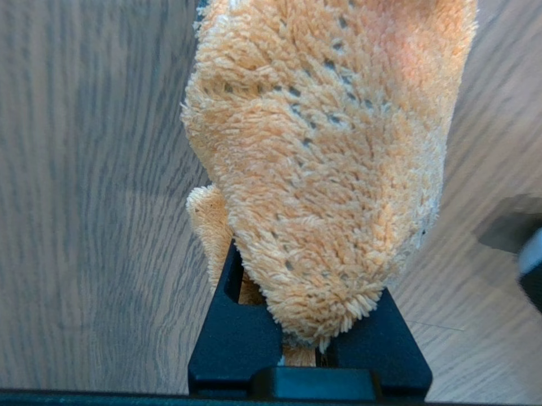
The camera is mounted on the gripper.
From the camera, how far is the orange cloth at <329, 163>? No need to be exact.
Approx. 74 mm.

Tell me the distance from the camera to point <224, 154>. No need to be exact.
Approx. 79 mm.

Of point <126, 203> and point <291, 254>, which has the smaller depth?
Point <291, 254>.

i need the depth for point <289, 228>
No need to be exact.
Approx. 76 mm.

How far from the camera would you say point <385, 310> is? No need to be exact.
Approx. 83 mm.

